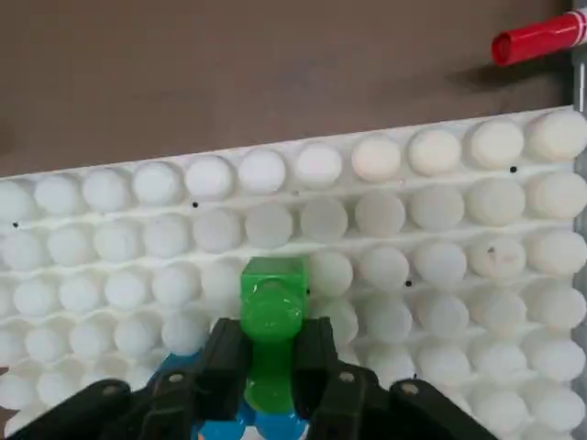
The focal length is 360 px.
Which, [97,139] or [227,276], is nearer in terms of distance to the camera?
[227,276]

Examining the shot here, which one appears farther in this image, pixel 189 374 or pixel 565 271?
pixel 565 271

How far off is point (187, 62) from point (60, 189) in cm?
11.0

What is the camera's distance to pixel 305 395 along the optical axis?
11.2cm

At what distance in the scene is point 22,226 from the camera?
225 mm

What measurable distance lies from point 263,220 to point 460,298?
122 millimetres

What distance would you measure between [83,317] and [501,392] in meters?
0.267

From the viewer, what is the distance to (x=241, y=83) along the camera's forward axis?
0.742 feet

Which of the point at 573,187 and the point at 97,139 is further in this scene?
the point at 97,139

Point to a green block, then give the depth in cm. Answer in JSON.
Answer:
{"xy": [271, 317], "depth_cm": 13.0}

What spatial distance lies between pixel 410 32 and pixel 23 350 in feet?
1.053

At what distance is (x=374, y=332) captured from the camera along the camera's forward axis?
208 millimetres

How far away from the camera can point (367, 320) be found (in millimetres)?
209

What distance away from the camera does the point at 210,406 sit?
10.7 centimetres

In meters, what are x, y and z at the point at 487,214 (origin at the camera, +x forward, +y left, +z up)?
(0.191, -0.103, 0.005)

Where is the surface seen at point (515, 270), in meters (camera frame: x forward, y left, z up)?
(0.192, -0.120, -0.026)

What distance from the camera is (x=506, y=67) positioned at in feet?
0.692

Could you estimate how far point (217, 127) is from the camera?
0.761ft
